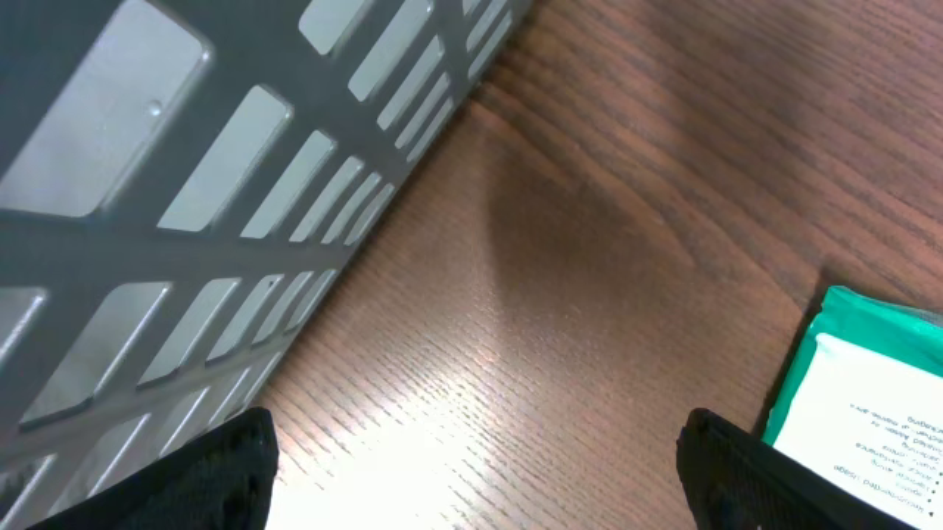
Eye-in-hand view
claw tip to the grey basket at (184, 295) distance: 7.4 centimeters
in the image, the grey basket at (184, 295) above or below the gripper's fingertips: above
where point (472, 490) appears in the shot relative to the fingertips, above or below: below
